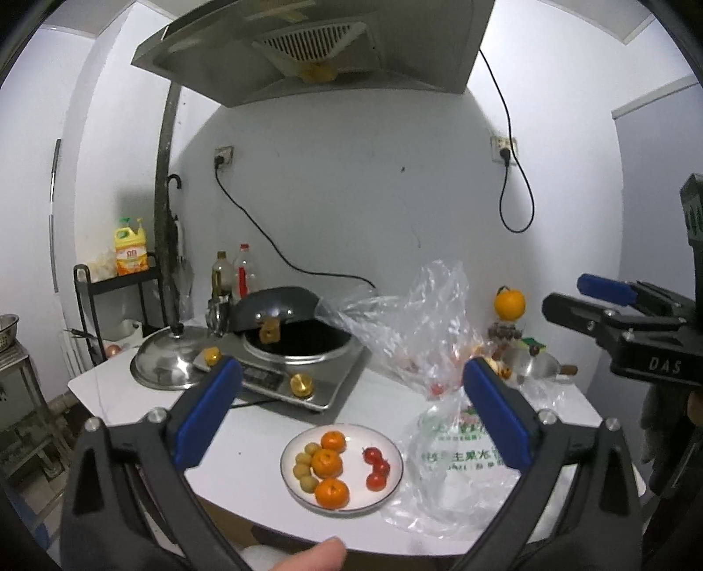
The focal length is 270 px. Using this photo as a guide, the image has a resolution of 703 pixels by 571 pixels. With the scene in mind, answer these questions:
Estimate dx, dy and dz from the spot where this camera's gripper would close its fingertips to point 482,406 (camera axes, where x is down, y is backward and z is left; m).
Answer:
(0.014, 0.041, -0.052)

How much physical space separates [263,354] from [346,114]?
77.4 centimetres

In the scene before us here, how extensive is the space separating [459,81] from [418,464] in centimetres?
96.2

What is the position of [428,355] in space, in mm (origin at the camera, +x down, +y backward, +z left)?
(154, -553, -169)

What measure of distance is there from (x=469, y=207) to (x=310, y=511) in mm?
843

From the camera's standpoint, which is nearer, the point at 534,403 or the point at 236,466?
the point at 236,466

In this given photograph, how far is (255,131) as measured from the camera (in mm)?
851

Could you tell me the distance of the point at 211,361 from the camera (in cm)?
49.3

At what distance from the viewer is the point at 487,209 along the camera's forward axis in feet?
2.430

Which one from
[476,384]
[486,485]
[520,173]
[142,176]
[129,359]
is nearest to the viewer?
[476,384]

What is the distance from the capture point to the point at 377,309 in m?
0.705

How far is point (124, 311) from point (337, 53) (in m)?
1.294

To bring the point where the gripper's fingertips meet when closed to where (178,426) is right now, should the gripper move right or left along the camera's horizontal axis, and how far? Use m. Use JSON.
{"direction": "left", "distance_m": 0.054}

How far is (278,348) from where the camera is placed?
1.816 ft

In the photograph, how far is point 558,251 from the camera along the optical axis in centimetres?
70.3

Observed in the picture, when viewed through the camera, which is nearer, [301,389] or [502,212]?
[301,389]

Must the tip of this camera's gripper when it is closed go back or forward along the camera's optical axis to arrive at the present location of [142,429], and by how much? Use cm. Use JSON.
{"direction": "back", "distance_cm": 7.5}

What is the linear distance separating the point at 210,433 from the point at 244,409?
1.546 feet

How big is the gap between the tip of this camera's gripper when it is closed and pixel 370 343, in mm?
506

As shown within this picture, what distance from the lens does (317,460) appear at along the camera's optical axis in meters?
0.317

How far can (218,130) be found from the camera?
88.1cm

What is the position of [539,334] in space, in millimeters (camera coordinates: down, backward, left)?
(175, -764, -665)

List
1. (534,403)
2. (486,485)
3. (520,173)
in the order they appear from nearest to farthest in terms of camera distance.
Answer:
(486,485), (534,403), (520,173)

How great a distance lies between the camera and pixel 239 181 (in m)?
0.900

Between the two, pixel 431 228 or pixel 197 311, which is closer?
pixel 431 228

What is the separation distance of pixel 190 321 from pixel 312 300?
1.845ft

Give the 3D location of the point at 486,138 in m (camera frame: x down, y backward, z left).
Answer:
(-0.469, -0.694, -0.437)
